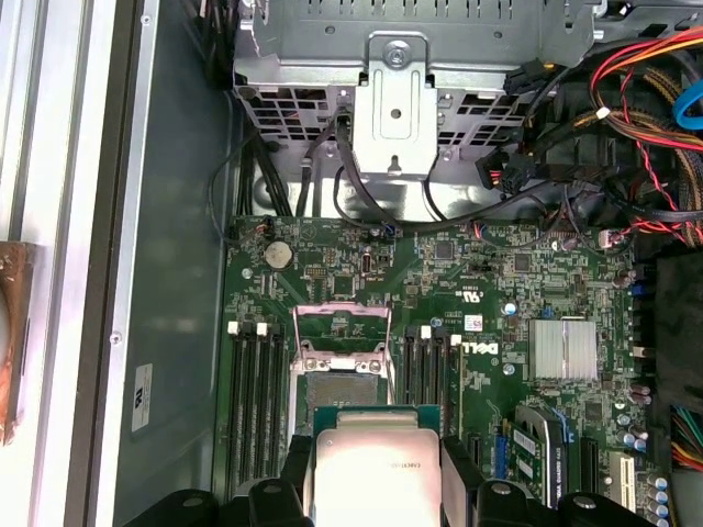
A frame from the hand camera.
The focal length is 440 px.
(1) Please report the distance between the lens and the surface at x=326, y=261. Tell me briefly.
Solution: Close to 12.8 inches.
(2) Say the depth of the surface at x=79, y=320. Tell me briefly.
Solution: Its depth is about 13.5 inches.
(3) How far does the camera sit from the surface at x=629, y=366? Tell me briefly.
Solution: It's about 12.3 inches away.
(4) How far are the surface at x=404, y=343 and the surface at x=79, y=320 from each other? Tell me briefly.
Solution: 10.1 inches or so.
(5) what is distance of the surface at x=404, y=343 to the camera
Tell me briefly.
Solution: Around 12.4 inches.
(6) Is the surface at x=145, y=137 in excess of 3.5 inches from the lens? Yes or no?
Solution: yes
